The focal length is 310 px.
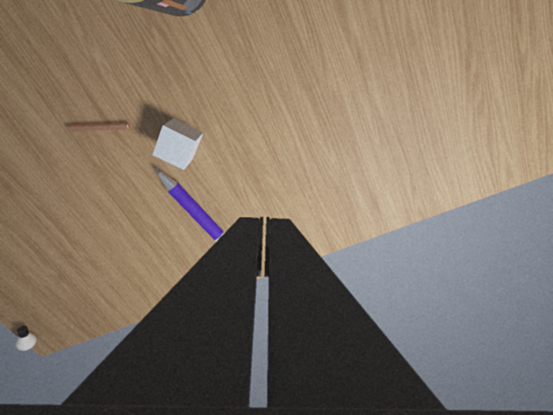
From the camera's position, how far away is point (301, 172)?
38.2 cm

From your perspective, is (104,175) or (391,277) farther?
(391,277)

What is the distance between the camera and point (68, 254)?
44.8 cm

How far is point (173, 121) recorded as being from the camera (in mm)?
347

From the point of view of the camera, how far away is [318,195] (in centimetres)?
39.6

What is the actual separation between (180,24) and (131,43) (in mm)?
55

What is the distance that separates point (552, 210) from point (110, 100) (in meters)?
1.498

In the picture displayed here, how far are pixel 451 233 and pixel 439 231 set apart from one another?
5.2 cm

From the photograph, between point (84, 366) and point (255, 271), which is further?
point (84, 366)

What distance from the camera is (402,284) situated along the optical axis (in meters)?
1.373

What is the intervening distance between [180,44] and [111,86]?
0.090 meters

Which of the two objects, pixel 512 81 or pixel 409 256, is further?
pixel 409 256

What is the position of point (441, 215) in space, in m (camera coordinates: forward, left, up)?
(1.214, -0.636, -0.032)

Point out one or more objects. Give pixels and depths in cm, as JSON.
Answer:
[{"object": "bulb", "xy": [24, 339], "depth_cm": 50.4}, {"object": "cube", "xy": [177, 143], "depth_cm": 33.3}, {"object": "marker", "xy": [191, 207], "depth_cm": 38.9}]

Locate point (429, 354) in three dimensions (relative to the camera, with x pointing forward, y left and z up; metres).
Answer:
(1.574, -0.764, -0.734)

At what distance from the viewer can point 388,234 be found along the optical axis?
125.9 cm

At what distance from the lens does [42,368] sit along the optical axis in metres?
1.706

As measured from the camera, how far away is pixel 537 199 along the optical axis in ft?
3.845
